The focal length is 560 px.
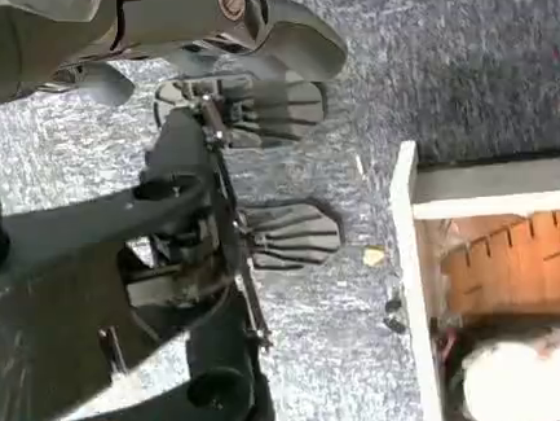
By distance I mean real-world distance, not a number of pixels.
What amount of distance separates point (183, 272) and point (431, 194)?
0.35 meters

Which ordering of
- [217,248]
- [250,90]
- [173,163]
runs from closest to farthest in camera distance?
[217,248]
[173,163]
[250,90]

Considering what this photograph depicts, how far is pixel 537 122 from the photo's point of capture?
64.0cm

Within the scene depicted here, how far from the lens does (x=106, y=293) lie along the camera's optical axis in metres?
0.30

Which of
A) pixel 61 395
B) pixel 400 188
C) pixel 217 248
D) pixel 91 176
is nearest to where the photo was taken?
pixel 61 395

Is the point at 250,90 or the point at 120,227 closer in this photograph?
the point at 120,227

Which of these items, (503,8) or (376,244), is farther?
(376,244)

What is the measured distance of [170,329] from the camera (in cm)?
34.8

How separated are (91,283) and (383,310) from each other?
0.57 m

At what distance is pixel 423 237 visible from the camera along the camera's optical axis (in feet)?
2.10

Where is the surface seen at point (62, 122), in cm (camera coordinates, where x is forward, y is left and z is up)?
(84.9, 34.9, 14.1)

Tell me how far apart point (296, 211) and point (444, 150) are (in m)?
0.20

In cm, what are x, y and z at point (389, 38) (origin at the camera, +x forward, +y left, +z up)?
(64.8, -12.1, 19.5)

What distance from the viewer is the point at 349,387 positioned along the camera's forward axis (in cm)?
88.9

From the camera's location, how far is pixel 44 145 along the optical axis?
88.1 centimetres

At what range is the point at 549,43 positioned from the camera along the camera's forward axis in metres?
0.60

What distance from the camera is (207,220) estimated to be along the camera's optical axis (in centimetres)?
34.9

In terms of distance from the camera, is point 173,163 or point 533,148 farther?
point 533,148

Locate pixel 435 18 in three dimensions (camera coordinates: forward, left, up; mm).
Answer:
(625, -164, 207)

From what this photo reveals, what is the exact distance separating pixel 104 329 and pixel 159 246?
0.07 metres

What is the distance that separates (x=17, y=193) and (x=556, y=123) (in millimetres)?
828

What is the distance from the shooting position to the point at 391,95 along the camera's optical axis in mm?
674

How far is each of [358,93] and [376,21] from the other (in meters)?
0.09
